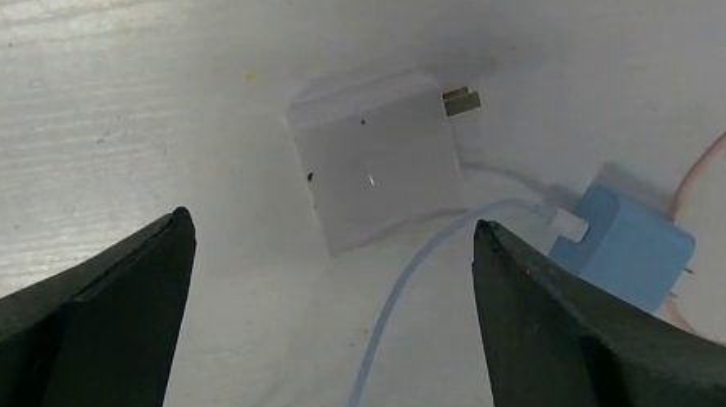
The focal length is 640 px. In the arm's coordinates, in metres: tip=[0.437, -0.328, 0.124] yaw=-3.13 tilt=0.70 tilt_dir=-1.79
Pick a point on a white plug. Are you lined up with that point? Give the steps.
White plug: at (376, 160)
Spot straight below the gripper: (300, 161)
Error right in the image ~ 0.027 m
Error up in the image ~ 0.000 m
Image right, in the arm's axes = (cos(yaw), sin(yaw)) = (cos(-3.13), sin(-3.13)) = (-1.000, -0.012)
Image up, in the arm's axes = (-sin(yaw), cos(yaw)) = (0.012, -1.000)
Move = error right * image right + error up * image up = 0.027 * (-1.000, -0.012) + 0.000 * (0.012, -1.000) = (-0.027, 0.000) m
Target = tip + move = (0.437, -0.328) + (-0.027, 0.000) = (0.410, -0.328) m
Distance to move = sqrt((-0.027)**2 + 0.000**2) = 0.027 m
Lined up (within 0.02 m)? 0.027 >= 0.02, so no
